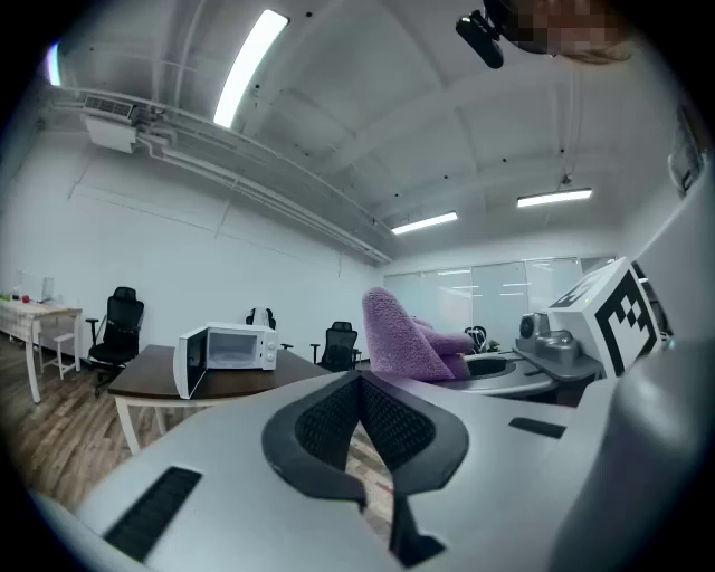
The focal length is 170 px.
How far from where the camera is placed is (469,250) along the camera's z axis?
3216mm

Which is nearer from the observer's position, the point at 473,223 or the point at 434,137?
the point at 434,137

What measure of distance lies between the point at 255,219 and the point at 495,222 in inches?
185.71

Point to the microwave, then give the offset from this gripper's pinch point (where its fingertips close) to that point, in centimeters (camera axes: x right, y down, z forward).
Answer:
[229, 353], offset (-90.3, 40.7, 86.7)

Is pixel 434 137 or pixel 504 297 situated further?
pixel 504 297

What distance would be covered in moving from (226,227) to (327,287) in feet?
7.119

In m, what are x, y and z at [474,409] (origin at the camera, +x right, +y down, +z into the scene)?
(0.045, 0.046, 0.048)

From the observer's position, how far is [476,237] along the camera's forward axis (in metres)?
3.148

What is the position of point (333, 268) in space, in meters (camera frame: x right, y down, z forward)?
(-0.522, -0.426, 3.668)

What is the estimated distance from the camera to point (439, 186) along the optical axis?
9.025 ft

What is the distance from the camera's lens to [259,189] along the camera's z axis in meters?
2.018

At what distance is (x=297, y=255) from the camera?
10.043 feet

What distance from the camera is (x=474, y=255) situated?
10.329ft

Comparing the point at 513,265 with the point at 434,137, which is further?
the point at 513,265

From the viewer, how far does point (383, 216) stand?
11.869 ft

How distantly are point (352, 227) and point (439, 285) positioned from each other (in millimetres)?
2393

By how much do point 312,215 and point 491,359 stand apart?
295.2 centimetres

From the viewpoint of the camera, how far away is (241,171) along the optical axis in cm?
197.4
